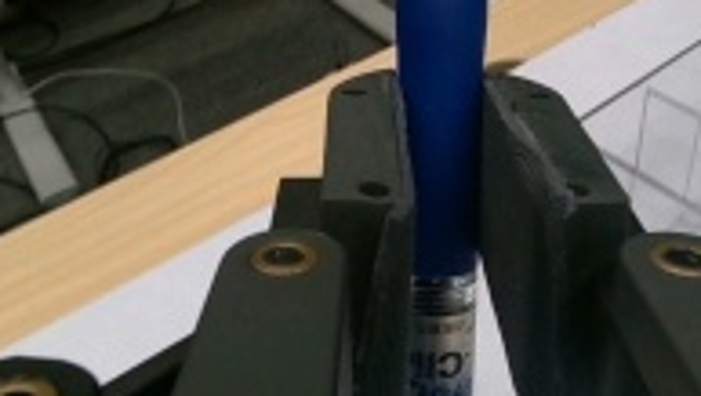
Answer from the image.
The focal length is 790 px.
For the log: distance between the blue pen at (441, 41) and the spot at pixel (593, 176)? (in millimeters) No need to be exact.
About 30 millimetres apart.
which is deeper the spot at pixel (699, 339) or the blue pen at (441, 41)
It's the blue pen at (441, 41).
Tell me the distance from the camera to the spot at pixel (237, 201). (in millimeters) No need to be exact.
Roughly 434 millimetres.
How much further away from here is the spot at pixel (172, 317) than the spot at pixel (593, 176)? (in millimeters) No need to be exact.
The spot at pixel (172, 317) is 276 millimetres farther back.
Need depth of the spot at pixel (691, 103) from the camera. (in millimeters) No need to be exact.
About 300 millimetres from the camera.
